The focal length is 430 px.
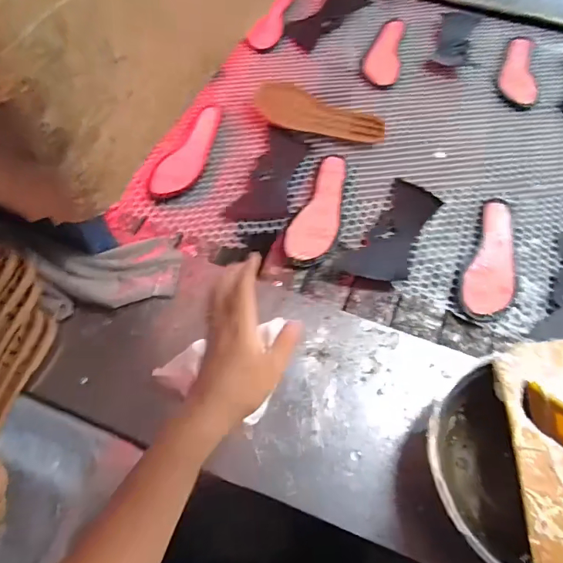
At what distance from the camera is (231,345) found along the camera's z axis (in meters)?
0.358

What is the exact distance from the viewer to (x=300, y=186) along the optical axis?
0.706 m

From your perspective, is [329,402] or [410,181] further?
[410,181]

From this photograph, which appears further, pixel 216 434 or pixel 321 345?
pixel 321 345

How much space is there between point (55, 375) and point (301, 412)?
28.6cm

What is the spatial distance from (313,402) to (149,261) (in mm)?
281

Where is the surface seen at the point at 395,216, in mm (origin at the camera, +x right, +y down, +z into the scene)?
(179, -103, 680)

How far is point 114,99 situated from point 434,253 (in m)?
0.467

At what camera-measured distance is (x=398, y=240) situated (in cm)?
65.3

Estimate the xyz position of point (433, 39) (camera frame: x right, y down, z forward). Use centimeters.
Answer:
(31.4, -50.0, 89.6)

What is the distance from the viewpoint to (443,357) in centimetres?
52.9

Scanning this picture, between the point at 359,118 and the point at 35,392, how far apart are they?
637 millimetres

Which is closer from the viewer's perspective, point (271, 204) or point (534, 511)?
point (534, 511)

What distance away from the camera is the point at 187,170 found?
2.340 ft

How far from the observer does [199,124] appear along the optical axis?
0.758 meters

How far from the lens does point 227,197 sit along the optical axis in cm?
70.0

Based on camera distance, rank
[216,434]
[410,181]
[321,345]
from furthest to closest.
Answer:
[410,181]
[321,345]
[216,434]

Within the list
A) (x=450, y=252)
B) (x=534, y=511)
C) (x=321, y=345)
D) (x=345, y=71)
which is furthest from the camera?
(x=345, y=71)

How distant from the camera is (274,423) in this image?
0.480 m

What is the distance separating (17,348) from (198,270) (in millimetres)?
227

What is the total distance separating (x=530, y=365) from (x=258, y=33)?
791 mm

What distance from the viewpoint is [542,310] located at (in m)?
0.593

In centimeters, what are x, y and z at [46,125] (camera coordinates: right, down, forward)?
(-21.3, -14.2, 39.3)
